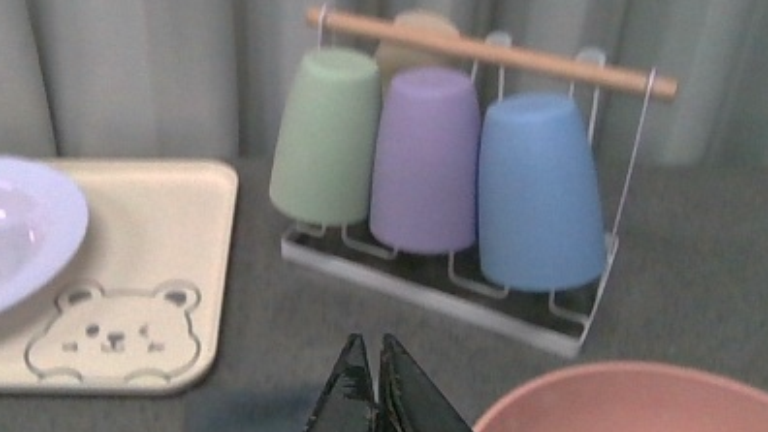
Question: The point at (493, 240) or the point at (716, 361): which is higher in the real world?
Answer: the point at (493, 240)

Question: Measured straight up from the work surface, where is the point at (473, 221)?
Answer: approx. 8.1 cm

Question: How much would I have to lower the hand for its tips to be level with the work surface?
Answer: approx. 30.0 cm

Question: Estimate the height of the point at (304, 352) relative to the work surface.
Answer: approx. 0.0 cm

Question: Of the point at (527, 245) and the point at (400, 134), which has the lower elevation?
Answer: the point at (527, 245)

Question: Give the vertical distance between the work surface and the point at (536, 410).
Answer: approx. 9.1 cm

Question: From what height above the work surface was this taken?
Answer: approx. 37.2 cm

